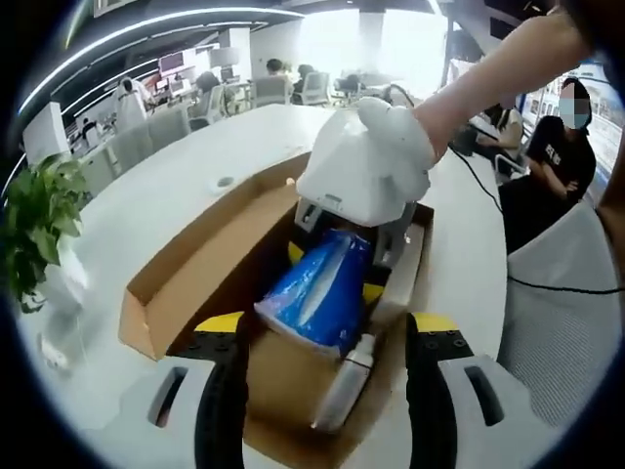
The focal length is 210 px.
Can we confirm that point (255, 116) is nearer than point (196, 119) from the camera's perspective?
Yes

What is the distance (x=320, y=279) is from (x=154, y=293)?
0.775 ft

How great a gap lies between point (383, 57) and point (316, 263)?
503.1 centimetres

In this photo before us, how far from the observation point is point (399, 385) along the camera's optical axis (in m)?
0.162

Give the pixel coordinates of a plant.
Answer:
(34,225)

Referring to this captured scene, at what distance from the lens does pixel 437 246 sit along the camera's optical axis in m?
0.297

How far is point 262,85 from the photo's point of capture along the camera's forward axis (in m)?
2.020

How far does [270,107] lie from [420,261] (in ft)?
3.581

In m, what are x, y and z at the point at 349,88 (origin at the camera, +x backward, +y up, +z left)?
(-3.604, 2.897, -0.593)

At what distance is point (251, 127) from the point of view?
2.347 ft

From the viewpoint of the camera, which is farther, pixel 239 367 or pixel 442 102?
pixel 442 102

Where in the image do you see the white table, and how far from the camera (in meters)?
(146, 186), 0.450 meters

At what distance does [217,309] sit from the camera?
15.7 cm

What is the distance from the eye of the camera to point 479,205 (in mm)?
376

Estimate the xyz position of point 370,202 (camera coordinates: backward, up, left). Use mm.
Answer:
(-107, 13, -26)

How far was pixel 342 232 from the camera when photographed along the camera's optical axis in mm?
209

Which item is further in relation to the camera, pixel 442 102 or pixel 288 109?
pixel 288 109

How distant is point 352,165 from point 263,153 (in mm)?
488

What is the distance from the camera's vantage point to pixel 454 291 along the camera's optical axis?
23.9 centimetres
